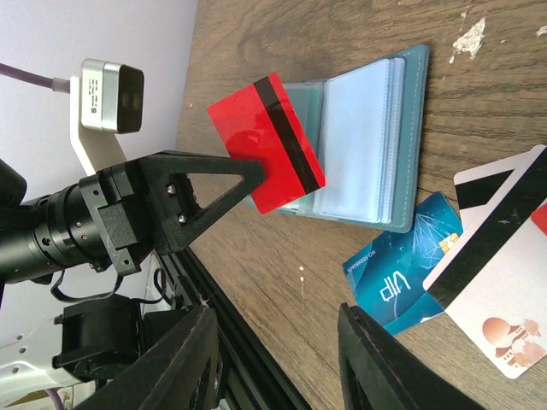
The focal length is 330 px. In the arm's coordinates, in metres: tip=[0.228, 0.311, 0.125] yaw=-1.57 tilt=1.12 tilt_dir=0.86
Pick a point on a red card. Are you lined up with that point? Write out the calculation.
Red card: pixel (269, 145)
Where the gripper would land if lowered vertically: (479, 305)
Error right in the image ≈ -0.103 m
Error up in the image ≈ 0.100 m
Image right, in the arm's axes = (cos(yaw), sin(yaw)) = (cos(-1.57), sin(-1.57)) = (0.001, -1.000)
Image up, in the arm's axes = (-sin(yaw), cos(yaw)) = (1.000, 0.001)
Move = error right × image right + error up × image up = -0.103 × (0.001, -1.000) + 0.100 × (1.000, 0.001) = (0.100, 0.103) m
Goal = tip + move = (0.228, 0.311) + (0.100, 0.103) = (0.328, 0.414) m
Length of the move = √(0.100² + 0.103²) = 0.144 m
Lined up (within 0.02 m)? 0.144 ≥ 0.02, so no
